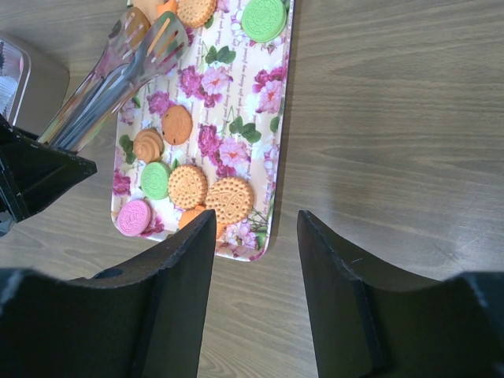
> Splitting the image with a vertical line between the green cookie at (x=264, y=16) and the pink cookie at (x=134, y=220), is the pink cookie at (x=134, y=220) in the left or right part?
left
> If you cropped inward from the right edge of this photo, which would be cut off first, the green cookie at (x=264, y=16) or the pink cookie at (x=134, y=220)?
the green cookie
